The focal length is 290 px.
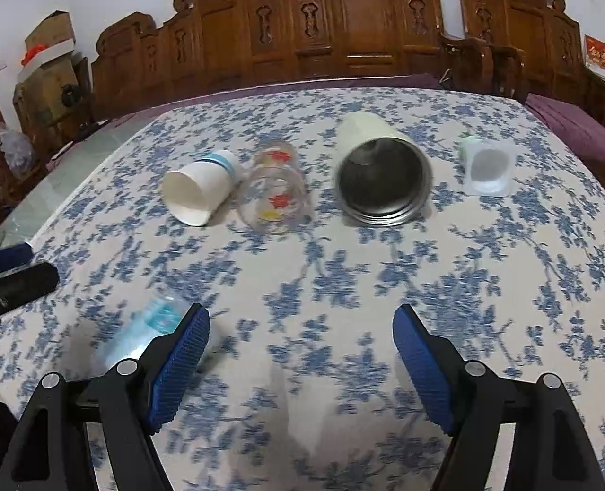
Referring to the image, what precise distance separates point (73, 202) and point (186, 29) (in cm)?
127.9

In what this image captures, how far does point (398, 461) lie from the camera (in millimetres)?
132

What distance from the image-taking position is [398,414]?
0.508 feet

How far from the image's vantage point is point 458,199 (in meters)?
0.290

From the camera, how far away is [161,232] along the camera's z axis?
321 mm

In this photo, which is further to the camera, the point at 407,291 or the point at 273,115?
the point at 273,115

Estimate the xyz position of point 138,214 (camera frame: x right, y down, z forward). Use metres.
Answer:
(-0.228, -0.041, 0.359)

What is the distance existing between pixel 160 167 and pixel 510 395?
535mm

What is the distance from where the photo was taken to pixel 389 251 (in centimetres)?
25.3

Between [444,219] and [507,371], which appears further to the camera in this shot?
[444,219]

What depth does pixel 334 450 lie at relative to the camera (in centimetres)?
14.5

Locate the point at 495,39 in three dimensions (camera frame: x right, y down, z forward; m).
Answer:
(0.878, -0.920, 0.846)

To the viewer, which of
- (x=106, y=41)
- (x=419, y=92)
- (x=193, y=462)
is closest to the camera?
(x=193, y=462)

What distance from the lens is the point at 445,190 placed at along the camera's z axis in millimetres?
303

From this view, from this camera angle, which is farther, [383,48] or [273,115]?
[383,48]

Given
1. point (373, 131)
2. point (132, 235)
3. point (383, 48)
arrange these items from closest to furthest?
point (373, 131) → point (132, 235) → point (383, 48)

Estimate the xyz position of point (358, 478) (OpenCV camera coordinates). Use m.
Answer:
(0.033, 0.139, 0.130)

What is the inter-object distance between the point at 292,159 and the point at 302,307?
0.512ft

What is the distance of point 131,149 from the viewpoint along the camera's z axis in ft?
1.856

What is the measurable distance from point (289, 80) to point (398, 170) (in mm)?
1168

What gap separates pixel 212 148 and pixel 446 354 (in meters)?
0.490

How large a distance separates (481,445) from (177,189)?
12.98 inches

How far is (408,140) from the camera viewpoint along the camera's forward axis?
0.722 ft
